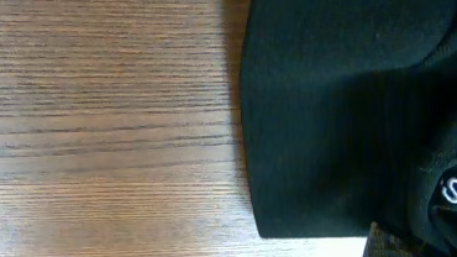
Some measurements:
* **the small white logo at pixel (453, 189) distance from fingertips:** 10.6 cm
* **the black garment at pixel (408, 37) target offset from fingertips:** right 7.4 cm; up 3.6 cm; forward 5.0 cm
